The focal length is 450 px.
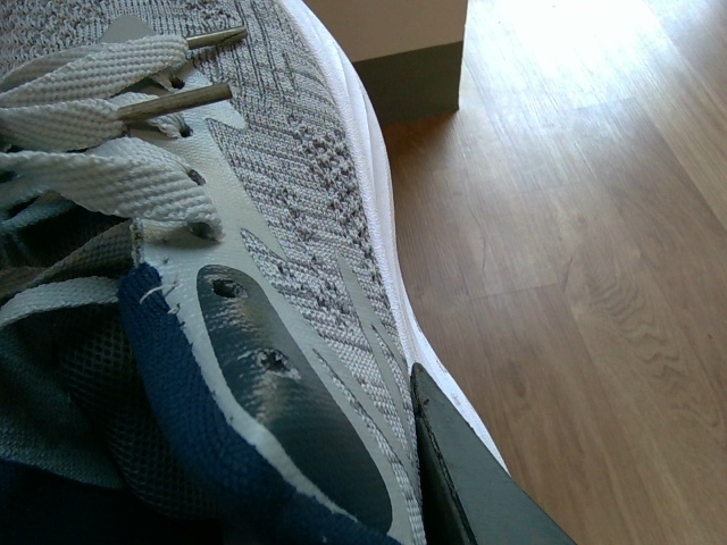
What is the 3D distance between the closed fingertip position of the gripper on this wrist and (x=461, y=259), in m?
0.485

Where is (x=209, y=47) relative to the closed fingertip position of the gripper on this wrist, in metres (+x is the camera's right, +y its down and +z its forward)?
(-0.046, -0.079, 0.010)

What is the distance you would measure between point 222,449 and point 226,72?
0.083 m

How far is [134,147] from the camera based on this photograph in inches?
2.91

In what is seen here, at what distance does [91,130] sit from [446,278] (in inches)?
19.95

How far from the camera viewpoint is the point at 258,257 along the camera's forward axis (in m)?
0.071

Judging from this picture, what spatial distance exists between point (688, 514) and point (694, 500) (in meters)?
0.016

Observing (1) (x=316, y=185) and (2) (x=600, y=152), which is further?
(2) (x=600, y=152)

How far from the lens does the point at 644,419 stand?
1.536 feet

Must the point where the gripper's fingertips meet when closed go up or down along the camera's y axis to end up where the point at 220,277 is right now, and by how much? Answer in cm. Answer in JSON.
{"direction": "up", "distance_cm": 2.3}

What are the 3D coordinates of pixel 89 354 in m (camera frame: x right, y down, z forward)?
(-0.050, 0.014, 0.082)

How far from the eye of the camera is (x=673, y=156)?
610mm

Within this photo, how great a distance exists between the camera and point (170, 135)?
0.081 meters

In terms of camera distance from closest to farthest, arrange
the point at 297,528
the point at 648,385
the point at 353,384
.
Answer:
the point at 297,528, the point at 353,384, the point at 648,385

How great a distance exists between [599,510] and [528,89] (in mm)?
578

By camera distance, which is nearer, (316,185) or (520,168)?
(316,185)

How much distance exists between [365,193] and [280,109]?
27mm

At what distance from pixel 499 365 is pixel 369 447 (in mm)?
470

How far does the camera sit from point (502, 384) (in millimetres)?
499

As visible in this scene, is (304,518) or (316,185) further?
(316,185)

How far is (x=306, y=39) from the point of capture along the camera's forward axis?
4.71 inches

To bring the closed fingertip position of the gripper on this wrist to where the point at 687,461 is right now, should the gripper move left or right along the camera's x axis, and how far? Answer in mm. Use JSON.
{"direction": "right", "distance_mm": 314}

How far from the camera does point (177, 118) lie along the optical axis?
0.282 feet

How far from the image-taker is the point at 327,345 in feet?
0.239

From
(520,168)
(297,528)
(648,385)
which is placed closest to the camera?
(297,528)

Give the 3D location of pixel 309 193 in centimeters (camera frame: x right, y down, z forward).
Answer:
(-1.1, -1.8, 9.5)

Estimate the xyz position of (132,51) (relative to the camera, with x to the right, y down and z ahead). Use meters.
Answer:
(-0.049, -0.047, 0.094)
